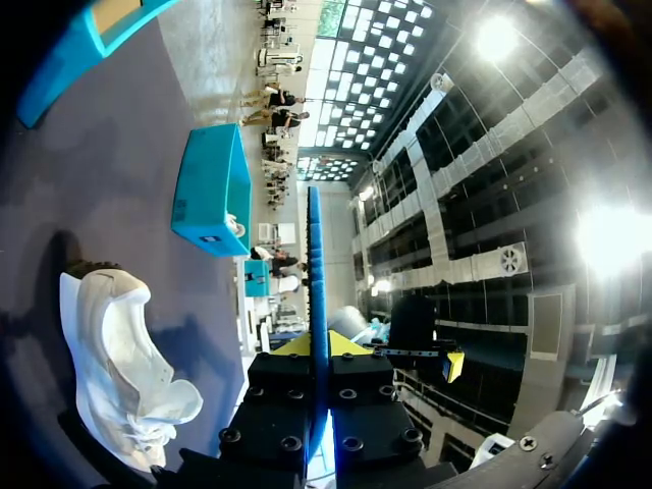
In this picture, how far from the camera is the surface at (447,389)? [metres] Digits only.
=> 3.705
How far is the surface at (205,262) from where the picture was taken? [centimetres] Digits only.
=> 63.0
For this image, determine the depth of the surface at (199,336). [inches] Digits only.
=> 19.8
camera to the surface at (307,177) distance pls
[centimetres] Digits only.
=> 729.1
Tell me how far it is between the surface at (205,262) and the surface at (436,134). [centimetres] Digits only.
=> 560.9
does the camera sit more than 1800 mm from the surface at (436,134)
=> yep
